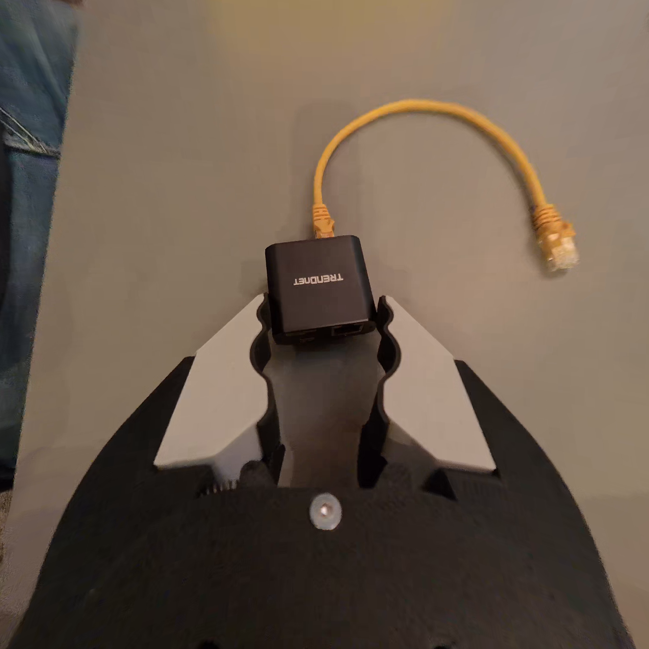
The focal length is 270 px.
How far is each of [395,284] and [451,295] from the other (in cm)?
3.2

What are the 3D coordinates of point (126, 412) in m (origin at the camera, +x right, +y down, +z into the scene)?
(-0.111, 0.049, 0.152)

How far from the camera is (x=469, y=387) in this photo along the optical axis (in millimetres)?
81

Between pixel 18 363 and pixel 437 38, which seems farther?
pixel 437 38

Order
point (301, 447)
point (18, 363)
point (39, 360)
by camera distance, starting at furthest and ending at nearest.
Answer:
point (18, 363) > point (39, 360) > point (301, 447)

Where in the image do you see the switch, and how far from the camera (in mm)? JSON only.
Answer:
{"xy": [316, 284], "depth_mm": 136}

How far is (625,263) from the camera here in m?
0.16

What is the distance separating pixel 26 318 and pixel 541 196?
0.35 m

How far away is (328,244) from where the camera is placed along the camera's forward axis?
0.476 ft

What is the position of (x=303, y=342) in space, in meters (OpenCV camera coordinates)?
(-0.011, 0.010, 0.144)

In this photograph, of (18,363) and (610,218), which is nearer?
(610,218)

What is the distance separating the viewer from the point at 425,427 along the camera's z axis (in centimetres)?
6.9

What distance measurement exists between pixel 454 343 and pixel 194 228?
0.18 meters

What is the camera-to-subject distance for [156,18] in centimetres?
24.1

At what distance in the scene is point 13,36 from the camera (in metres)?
0.25

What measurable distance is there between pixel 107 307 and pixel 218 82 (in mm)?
194

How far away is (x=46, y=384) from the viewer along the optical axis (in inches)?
6.28

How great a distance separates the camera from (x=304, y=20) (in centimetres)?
22.8

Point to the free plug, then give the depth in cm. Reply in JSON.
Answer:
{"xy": [558, 249], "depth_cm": 15.3}
